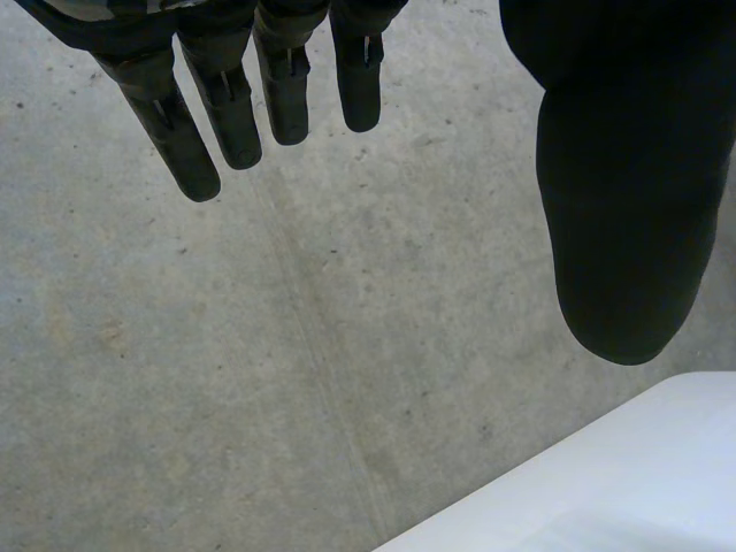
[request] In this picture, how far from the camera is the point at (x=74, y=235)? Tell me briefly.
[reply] I'd estimate 0.597 metres.
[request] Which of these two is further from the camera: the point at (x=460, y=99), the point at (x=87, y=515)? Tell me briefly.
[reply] That would be the point at (x=460, y=99).
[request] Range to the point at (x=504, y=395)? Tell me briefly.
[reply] Roughly 0.750 metres from the viewpoint.
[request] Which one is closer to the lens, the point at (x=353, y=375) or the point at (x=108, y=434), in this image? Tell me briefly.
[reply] The point at (x=108, y=434).
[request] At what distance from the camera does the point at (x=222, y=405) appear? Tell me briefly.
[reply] That's 0.613 metres.
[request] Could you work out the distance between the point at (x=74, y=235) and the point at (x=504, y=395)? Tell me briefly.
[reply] roughly 0.685 metres
